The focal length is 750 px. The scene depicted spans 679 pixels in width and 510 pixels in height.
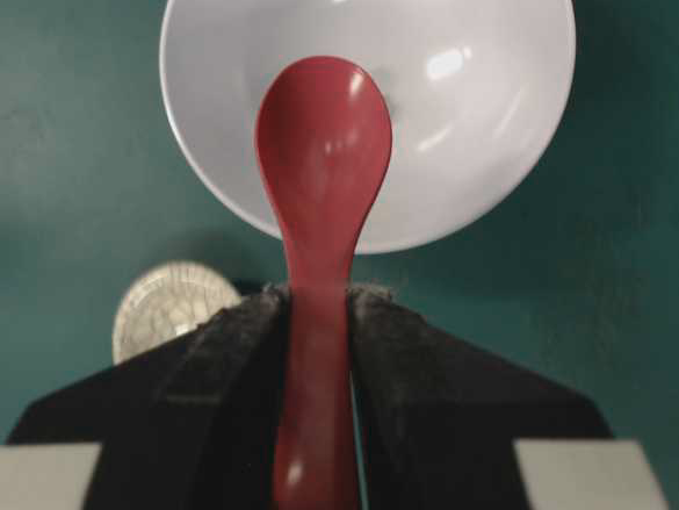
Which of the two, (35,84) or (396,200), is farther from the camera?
(35,84)

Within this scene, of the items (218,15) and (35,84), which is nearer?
(218,15)

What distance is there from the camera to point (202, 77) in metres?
0.318

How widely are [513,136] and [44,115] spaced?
0.769ft

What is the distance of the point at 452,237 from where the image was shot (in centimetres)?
33.6

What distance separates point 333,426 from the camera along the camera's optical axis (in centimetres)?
14.9

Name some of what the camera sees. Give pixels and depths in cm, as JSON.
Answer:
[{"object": "spoon", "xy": [320, 191], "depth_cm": 17.6}, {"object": "bowl", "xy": [474, 108], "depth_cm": 32.4}]

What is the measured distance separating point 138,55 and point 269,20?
7.7 centimetres

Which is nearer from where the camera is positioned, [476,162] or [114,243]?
[476,162]

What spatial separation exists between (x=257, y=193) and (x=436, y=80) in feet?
0.329

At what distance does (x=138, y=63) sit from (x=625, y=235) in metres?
0.246

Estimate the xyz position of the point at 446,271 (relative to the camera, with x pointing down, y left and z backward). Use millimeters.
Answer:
(7, -47, -334)

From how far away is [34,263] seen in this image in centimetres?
36.2

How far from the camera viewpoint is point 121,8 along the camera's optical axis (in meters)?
0.390

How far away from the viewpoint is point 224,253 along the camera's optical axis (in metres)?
0.346

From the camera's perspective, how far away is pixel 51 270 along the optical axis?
0.360m

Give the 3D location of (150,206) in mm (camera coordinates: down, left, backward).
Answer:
(-23, 89, -355)

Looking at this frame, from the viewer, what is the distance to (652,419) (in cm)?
31.6
